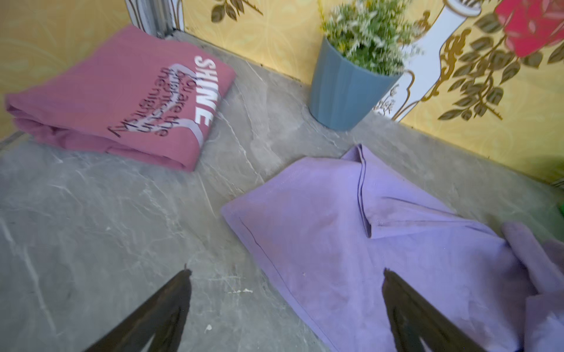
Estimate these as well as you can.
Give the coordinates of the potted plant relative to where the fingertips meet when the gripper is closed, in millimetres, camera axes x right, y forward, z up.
(119, 194, 214)
